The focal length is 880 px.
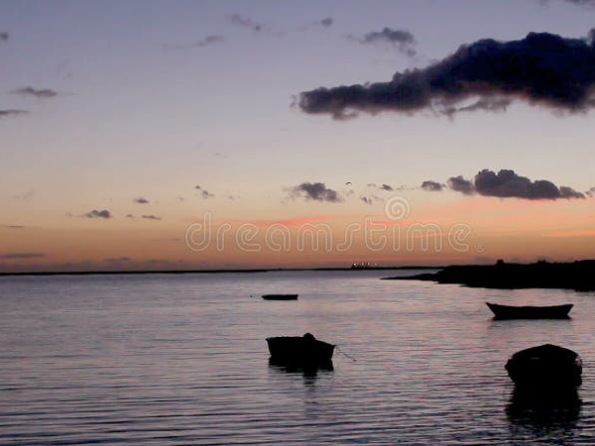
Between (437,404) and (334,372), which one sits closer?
(437,404)

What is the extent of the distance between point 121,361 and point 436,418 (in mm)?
33454

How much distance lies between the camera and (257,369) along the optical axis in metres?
56.3

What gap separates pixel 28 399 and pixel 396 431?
65.9 ft

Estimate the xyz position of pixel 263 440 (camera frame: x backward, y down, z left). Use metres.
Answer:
(-32.36, 8.02, 1.25)

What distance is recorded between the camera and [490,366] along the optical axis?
181 feet

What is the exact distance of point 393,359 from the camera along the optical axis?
61298mm

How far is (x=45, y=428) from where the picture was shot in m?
35.5

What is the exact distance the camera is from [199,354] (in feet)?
222

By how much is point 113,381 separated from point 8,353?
931 inches

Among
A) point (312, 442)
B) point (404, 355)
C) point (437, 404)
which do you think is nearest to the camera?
point (312, 442)

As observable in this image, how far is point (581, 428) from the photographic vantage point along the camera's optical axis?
3356cm

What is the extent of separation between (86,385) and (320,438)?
21588 mm

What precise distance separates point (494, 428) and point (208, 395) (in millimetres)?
15634

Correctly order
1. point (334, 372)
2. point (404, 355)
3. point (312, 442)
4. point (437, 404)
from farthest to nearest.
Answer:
point (404, 355), point (334, 372), point (437, 404), point (312, 442)

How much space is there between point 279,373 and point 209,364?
826cm

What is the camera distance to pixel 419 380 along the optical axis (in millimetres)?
48781

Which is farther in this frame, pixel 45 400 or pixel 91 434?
pixel 45 400

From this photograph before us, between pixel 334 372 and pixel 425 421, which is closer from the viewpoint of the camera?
pixel 425 421

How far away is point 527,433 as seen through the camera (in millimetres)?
32874

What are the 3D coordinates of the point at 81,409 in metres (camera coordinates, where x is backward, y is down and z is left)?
(-40.40, 8.52, 9.81)

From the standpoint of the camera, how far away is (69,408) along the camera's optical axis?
40.6m

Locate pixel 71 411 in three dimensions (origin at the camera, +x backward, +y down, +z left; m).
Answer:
(-39.78, 8.47, 10.10)
